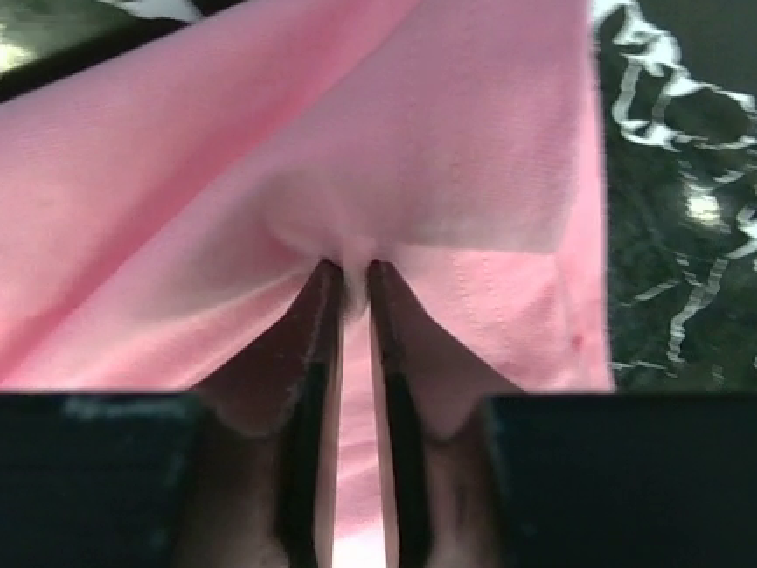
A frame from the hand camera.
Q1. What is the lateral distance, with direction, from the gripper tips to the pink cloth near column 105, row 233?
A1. The off-center distance of the pink cloth near column 105, row 233 from the gripper centerline is 47 mm to the left.

